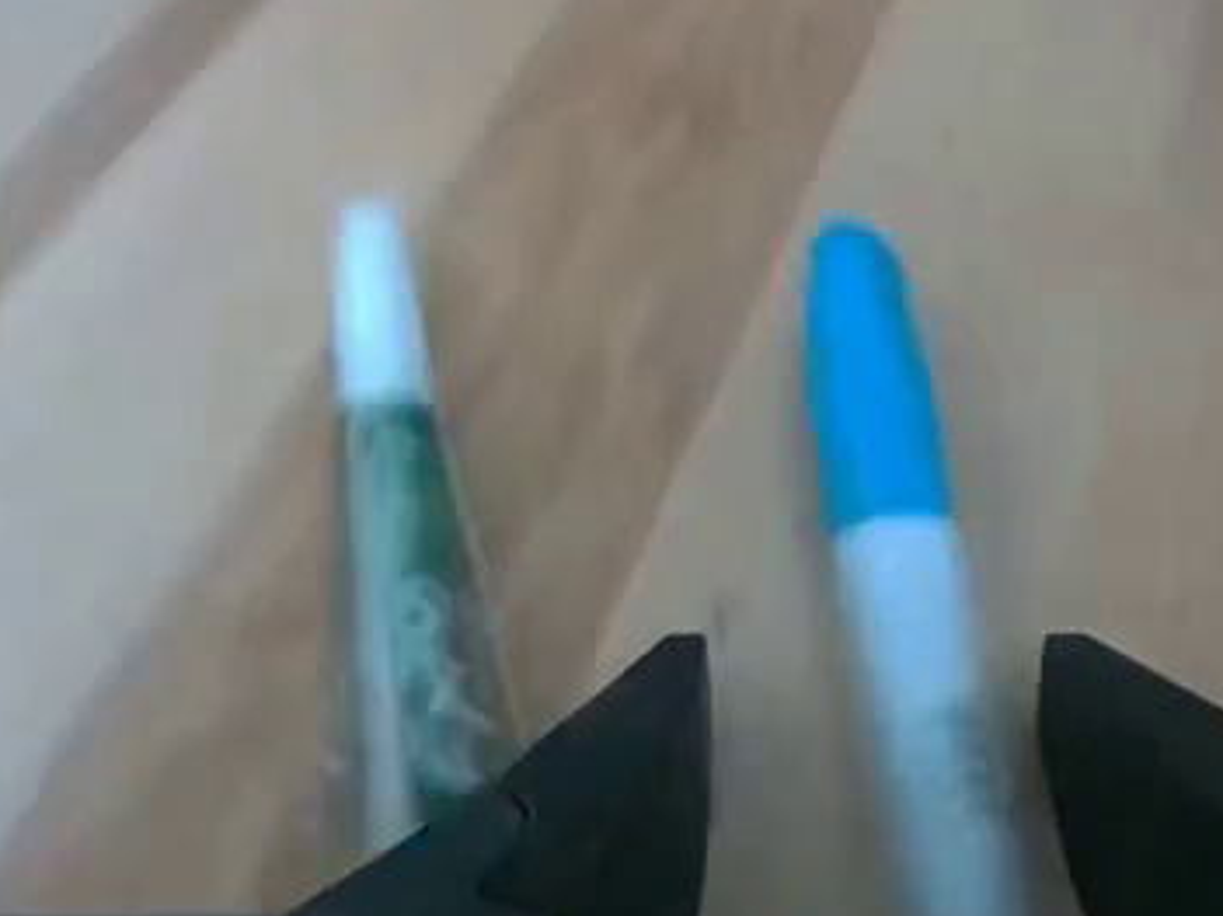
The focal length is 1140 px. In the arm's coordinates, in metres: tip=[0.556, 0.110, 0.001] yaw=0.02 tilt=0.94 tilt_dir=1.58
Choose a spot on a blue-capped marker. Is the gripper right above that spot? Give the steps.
Blue-capped marker: at (876, 559)
Where the gripper would land: (878, 675)
Error right in the image: about 0.000 m
Error up in the image: about 0.010 m
Image right, in the arm's axes = (cos(yaw), sin(yaw)) = (cos(0.02), sin(0.02)) = (1.000, 0.020)
Image up, in the arm's axes = (-sin(yaw), cos(yaw)) = (-0.020, 1.000)
Move = error right * image right + error up * image up = 0.000 * (1.000, 0.020) + 0.010 * (-0.020, 1.000) = (0.000, 0.010) m
Target = tip + move = (0.556, 0.110) + (0.000, 0.010) = (0.556, 0.120) m
Length of the move = sqrt(0.000^2 + 0.010^2) = 0.010 m
Lined up (within 0.02 m)? 0.010 < 0.02, so yes
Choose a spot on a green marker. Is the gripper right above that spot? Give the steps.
Green marker: at (391, 510)
Where the gripper would land: (878, 675)
Error right in the image: about -0.048 m
Error up in the image: about 0.015 m
Image right, in the arm's axes = (cos(yaw), sin(yaw)) = (cos(0.02), sin(0.02)) = (1.000, 0.020)
Image up, in the arm's axes = (-sin(yaw), cos(yaw)) = (-0.020, 1.000)
Move = error right * image right + error up * image up = -0.048 * (1.000, 0.020) + 0.015 * (-0.020, 1.000) = (-0.048, 0.014) m
Target = tip + move = (0.556, 0.110) + (-0.048, 0.014) = (0.508, 0.124) m
Length of the move = sqrt((-0.048)^2 + 0.014^2) = 0.050 m
Lined up (within 0.02 m)? 0.050 >= 0.02, so no
